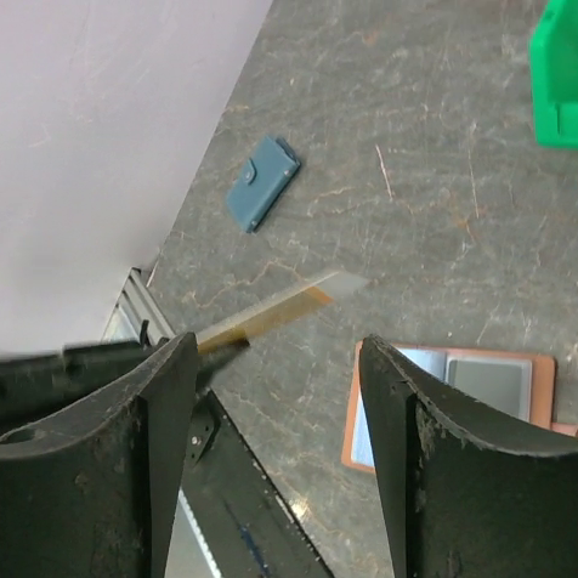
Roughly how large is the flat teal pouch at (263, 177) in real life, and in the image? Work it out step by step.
Physical size ≈ 11.1 cm
Edge pixels: (234, 219), (287, 145)
Apparent size = √((287 − 234)² + (219 − 145)²) = 91 px
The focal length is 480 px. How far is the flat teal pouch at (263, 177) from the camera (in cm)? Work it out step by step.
Depth = focal length × physical size / apparent size = 480 × 11.1 / 91 = 58.5 cm
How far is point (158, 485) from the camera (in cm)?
10.3
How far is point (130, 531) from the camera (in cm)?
8.5
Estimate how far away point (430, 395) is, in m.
0.09
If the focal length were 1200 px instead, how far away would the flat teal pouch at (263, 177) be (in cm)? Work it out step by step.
Depth = focal length × physical size / apparent size = 1200 × 11.1 / 91 = 146.4 cm
